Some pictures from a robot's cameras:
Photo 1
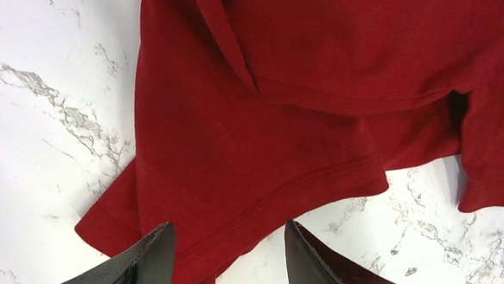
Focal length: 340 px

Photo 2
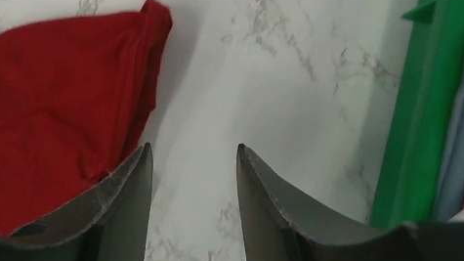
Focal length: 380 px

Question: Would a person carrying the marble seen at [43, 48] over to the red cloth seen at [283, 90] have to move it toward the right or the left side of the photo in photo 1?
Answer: right

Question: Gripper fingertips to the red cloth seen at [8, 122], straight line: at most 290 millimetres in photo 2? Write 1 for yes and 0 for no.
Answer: 1

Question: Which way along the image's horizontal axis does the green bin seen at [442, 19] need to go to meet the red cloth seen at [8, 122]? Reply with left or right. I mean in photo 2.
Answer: left

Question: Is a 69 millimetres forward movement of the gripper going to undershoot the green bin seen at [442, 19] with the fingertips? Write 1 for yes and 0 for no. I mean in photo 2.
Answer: 0

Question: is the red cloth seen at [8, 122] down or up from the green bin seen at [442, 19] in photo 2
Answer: down

